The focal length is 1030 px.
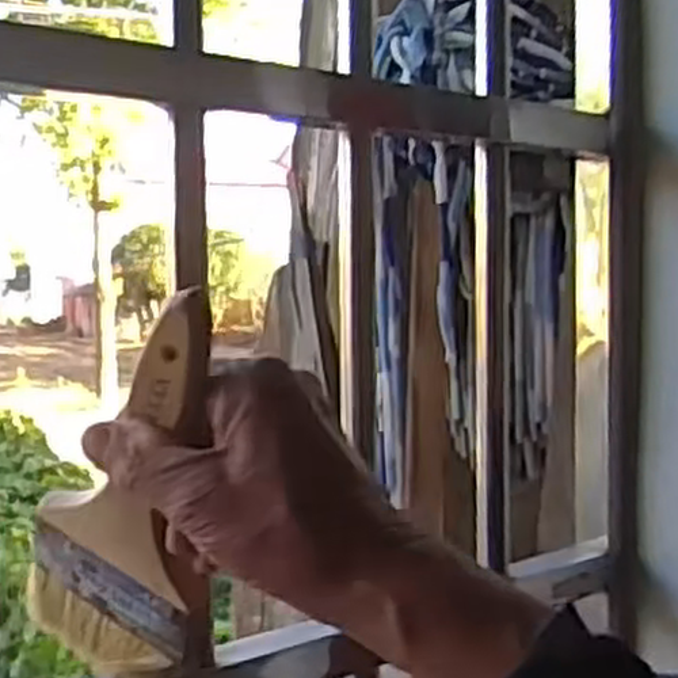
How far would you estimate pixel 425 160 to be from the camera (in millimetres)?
828

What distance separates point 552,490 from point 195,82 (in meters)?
0.483

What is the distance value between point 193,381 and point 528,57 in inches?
20.22

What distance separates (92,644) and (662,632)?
0.379m

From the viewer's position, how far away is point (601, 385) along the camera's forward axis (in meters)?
0.701

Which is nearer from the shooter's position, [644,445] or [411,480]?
[644,445]

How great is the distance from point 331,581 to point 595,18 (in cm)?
45.5

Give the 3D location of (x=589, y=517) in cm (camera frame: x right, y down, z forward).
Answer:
(16.6, 12.0, 70.5)

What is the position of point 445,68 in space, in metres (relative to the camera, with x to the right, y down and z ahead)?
(0.081, -0.208, 0.805)

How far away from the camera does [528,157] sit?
849mm

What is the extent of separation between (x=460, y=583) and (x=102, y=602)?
0.193 meters

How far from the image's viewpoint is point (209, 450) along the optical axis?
390 mm

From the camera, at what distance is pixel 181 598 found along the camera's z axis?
1.446ft

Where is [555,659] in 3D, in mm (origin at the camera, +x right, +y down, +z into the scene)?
(69, 103, 338)

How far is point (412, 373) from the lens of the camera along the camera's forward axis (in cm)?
89.1

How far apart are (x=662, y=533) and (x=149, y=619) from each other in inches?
14.45

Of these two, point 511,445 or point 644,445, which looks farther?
point 511,445

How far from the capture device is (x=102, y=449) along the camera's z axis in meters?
0.405

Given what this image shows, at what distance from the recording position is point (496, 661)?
341 millimetres

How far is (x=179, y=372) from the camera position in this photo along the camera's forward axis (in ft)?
1.275
